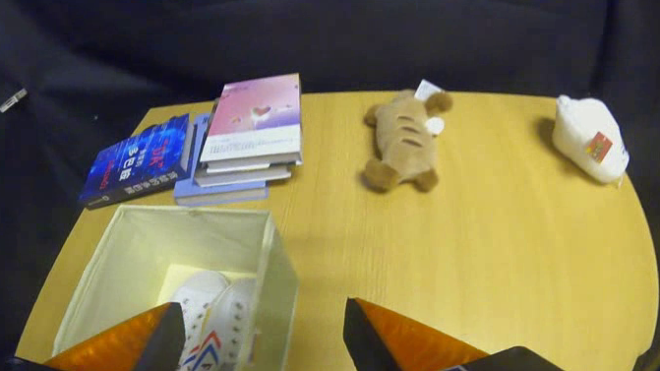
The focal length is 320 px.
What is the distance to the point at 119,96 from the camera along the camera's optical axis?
0.803m

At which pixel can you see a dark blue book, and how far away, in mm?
(139,160), 555 mm

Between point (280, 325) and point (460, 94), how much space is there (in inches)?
27.11

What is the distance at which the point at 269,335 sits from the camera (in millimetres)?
277

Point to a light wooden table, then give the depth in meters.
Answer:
[493,257], 0.421 meters

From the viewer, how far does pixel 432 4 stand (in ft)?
1.977

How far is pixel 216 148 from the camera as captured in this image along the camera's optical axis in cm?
49.2

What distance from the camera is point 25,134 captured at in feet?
2.188

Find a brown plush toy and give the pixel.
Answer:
[404, 144]

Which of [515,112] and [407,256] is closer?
[407,256]

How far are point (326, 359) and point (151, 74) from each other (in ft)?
2.870

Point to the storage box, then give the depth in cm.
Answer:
[271,306], 28.5 cm

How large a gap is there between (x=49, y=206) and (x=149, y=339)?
1066 mm

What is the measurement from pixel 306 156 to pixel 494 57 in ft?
1.912

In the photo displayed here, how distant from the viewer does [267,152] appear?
474mm

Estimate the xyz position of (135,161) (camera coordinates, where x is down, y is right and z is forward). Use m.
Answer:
(-0.054, -0.383, 0.556)

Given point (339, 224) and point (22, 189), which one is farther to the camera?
point (22, 189)

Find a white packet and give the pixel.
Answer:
[589, 137]

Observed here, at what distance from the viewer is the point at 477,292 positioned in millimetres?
384

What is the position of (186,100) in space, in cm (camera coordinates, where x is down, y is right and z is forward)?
(-28.6, -40.9, 84.3)

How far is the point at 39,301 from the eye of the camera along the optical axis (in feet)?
1.254

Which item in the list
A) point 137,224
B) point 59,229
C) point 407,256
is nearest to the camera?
point 137,224
